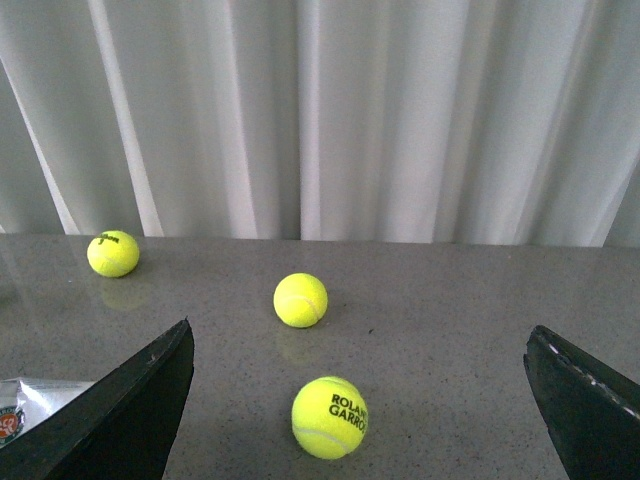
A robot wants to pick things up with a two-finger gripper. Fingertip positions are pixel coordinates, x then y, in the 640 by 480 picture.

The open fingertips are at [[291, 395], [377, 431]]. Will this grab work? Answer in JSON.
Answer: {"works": true}

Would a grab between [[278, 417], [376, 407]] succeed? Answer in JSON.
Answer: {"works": true}

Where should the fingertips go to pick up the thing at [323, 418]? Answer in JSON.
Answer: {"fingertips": [[280, 416], [378, 422]]}

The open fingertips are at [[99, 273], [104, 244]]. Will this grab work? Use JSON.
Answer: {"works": true}

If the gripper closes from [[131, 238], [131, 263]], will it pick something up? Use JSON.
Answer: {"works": false, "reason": "slips"}

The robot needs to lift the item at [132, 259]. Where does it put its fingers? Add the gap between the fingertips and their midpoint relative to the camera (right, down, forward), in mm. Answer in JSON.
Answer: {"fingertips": [[83, 259], [143, 246]], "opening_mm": 83, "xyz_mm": [-307, 12, 590]}

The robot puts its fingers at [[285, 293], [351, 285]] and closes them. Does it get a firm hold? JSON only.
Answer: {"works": false, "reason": "finger_hits_object"}

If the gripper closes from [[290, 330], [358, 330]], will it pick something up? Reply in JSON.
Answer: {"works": false, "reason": "misses"}

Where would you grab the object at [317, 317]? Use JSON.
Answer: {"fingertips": [[265, 305], [335, 297]]}

